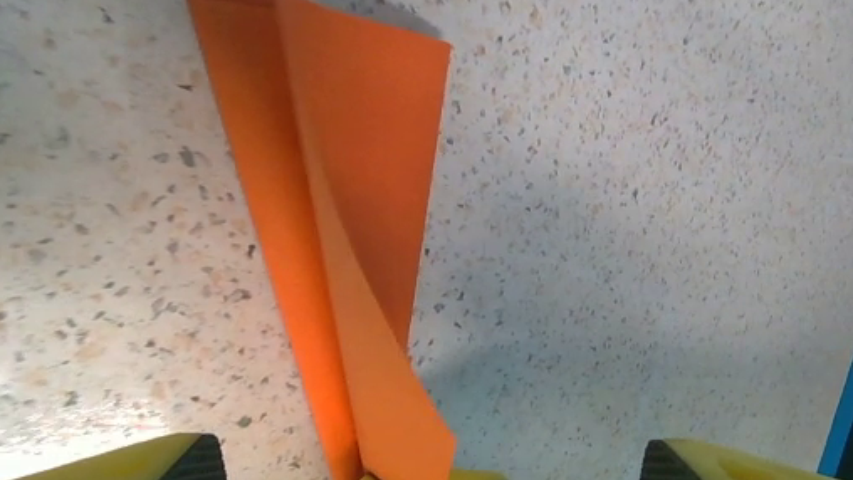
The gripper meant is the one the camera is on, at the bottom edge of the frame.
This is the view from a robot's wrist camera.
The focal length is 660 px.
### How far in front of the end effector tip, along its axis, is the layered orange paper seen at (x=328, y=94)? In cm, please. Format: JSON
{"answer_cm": 9.9}

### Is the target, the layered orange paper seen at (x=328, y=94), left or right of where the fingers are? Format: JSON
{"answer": "left"}

